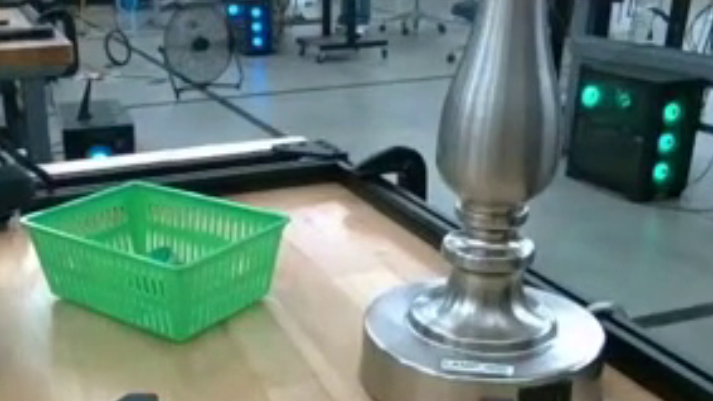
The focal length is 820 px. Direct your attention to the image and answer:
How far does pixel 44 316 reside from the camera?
514 mm

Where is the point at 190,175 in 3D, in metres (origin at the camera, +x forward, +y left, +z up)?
(0.778, 0.160, 0.024)

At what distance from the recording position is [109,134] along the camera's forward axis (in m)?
2.49

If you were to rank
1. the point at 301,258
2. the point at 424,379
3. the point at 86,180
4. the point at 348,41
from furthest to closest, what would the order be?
the point at 348,41 > the point at 86,180 > the point at 301,258 > the point at 424,379

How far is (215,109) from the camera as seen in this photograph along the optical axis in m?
4.02

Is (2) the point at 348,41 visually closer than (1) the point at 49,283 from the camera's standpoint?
No

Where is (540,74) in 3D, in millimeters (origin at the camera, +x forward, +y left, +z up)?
(399, -83, 56)

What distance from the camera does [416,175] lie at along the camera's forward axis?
2.563 feet

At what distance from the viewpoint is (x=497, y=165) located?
0.40 metres

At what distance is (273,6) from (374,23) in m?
1.00

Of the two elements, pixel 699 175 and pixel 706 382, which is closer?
pixel 706 382

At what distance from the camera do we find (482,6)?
0.40 m

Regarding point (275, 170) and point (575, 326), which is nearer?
point (575, 326)

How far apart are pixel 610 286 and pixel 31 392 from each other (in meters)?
2.32

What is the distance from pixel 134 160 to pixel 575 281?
1.99m

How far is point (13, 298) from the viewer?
540 mm

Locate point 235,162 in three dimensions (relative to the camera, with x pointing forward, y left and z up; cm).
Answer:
(82.5, 12.3, 3.7)

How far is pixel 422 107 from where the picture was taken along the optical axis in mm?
4024

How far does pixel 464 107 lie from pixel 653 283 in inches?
92.26

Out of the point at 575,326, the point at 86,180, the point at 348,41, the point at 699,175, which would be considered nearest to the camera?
the point at 575,326

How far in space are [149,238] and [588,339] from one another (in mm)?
329

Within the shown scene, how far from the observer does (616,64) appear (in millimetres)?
3383

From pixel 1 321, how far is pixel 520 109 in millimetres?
344
